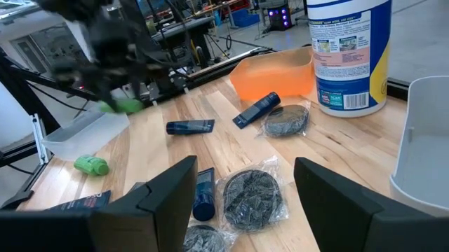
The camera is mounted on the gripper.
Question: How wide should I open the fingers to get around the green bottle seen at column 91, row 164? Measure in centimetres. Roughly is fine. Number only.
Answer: 4

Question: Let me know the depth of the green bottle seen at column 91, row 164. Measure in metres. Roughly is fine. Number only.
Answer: 0.46

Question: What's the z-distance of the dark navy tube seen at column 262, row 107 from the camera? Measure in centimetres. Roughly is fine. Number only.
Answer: 46

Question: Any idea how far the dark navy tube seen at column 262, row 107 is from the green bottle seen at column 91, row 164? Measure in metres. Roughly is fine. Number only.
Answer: 0.37

